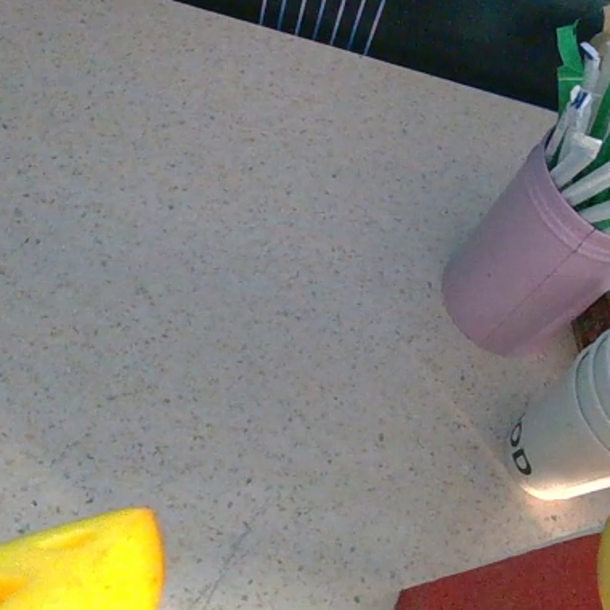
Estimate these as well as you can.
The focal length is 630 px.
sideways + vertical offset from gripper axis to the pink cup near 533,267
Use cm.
right by 10.1 cm, down by 8.8 cm
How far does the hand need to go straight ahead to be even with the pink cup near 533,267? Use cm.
around 32.0 cm
